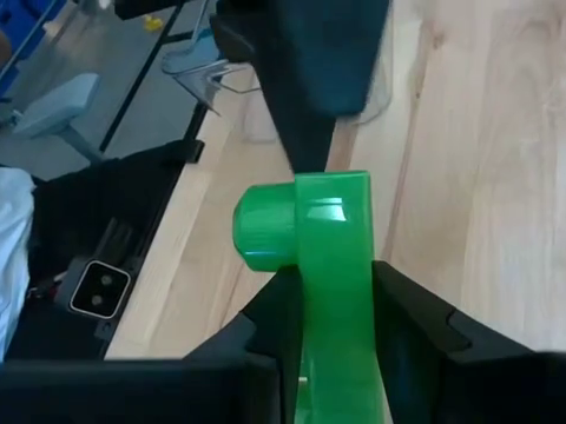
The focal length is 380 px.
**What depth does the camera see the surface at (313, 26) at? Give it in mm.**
82 millimeters

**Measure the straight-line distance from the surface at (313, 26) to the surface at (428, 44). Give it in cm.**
29.5 centimeters

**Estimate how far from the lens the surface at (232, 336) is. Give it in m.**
0.065 meters

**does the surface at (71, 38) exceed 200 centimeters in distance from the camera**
yes

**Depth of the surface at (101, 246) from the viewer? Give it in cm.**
34.6 centimeters

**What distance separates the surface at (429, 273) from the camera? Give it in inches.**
9.5 inches

